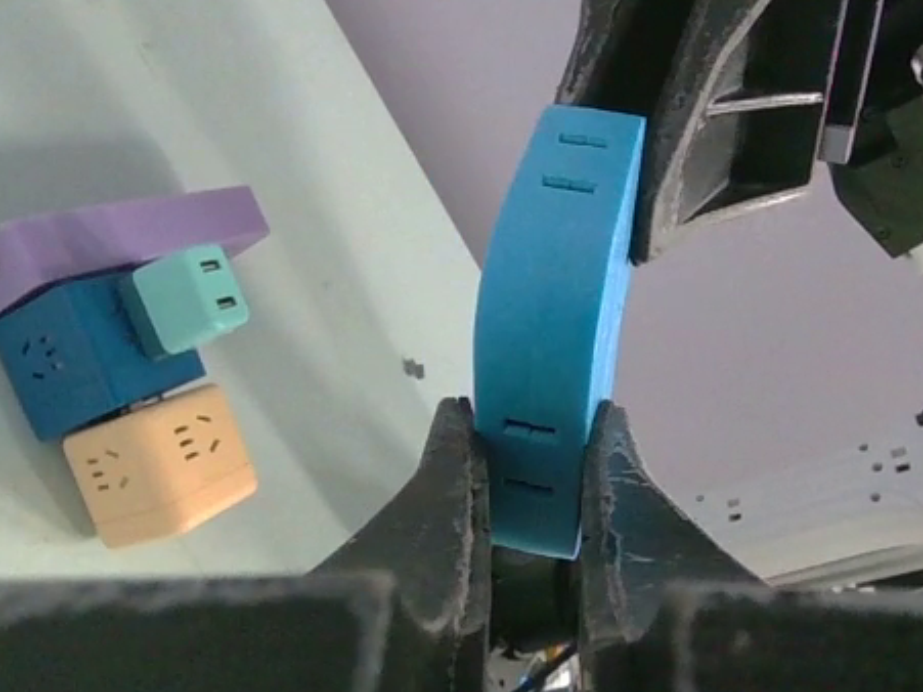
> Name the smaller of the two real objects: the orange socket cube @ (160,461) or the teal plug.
teal plug
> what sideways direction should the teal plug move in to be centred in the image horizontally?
right
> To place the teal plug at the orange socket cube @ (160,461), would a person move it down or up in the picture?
down
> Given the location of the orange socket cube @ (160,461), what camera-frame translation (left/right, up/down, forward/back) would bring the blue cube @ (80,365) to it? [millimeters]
right by 34 / down by 42 / forward by 2
